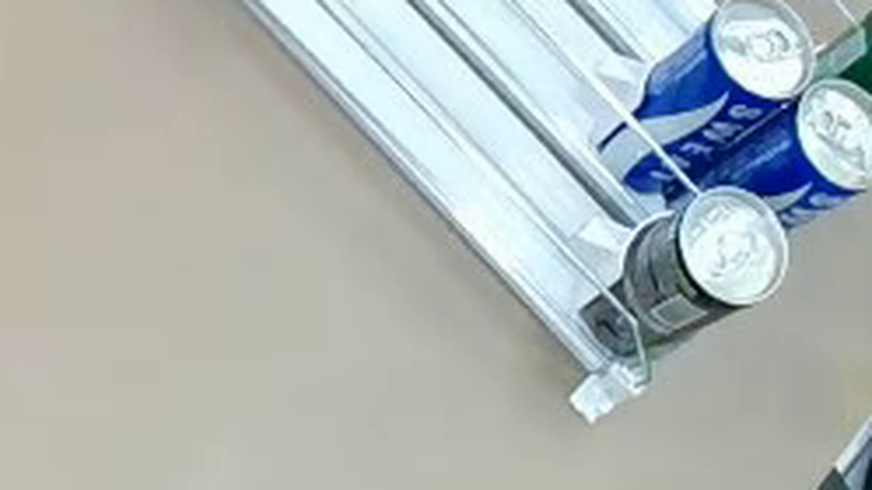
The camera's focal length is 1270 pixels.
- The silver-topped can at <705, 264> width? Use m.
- roughly 0.048 m
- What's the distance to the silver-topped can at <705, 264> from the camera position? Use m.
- roughly 0.521 m
